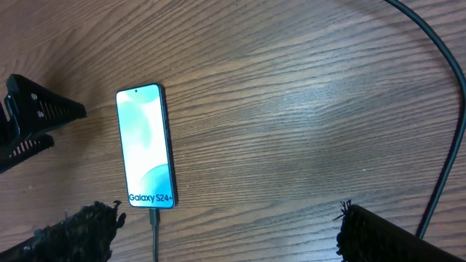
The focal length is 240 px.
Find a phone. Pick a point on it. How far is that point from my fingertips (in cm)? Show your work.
Where the fingertips would meet: pixel (230, 216), depth ≈ 9.5 cm
Phone: pixel (141, 105), depth ≈ 29.8 cm
Forward = object depth - fingertip depth = 29.8 - 9.5 = 20.3 cm
Right of the fingertips ≈ -11.3 cm
Down from the fingertips ≈ -6.6 cm
Straight-line distance = √(forward² + right² + down²) = √(20.3² + (-11.3)² + (-6.6)²) = 24.2 cm
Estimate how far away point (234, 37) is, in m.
0.26
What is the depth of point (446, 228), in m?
0.20
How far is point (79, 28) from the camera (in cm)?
34.1
